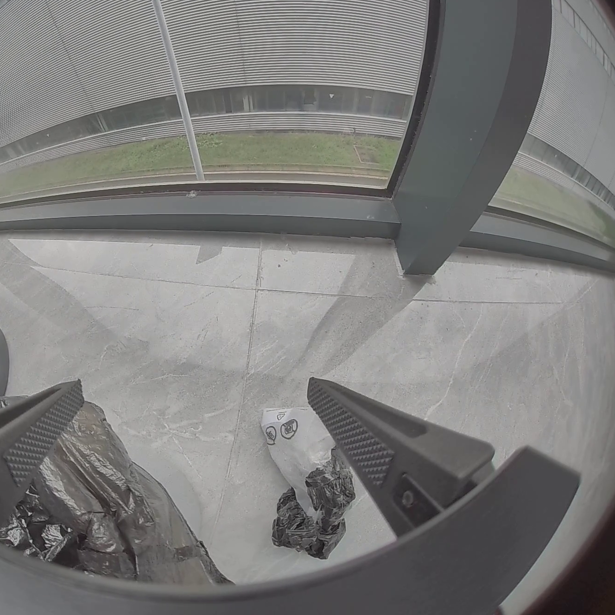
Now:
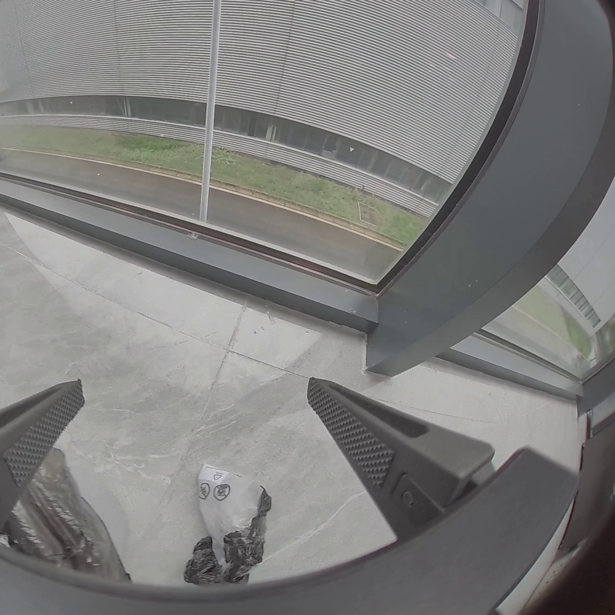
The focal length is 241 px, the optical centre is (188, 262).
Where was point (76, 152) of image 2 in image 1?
[61, 155]
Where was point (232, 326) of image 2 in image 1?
[255, 266]
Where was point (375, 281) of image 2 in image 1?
[383, 186]
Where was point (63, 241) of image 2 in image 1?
[72, 242]
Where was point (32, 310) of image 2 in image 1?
[57, 310]
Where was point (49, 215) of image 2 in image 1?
[53, 224]
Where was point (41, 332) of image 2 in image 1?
[70, 326]
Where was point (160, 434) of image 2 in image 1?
[210, 390]
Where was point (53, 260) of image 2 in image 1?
[66, 261]
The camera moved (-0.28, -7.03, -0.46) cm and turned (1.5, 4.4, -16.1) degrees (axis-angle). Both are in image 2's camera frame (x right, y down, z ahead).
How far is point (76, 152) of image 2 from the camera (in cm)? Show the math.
Match in image 1: (61, 155)
Lens distortion: too large to triangulate
Estimated depth: about 50.8 cm
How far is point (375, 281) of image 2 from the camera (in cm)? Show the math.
Match in image 1: (383, 186)
Lens distortion: too large to triangulate
Estimated depth: about 39.7 cm
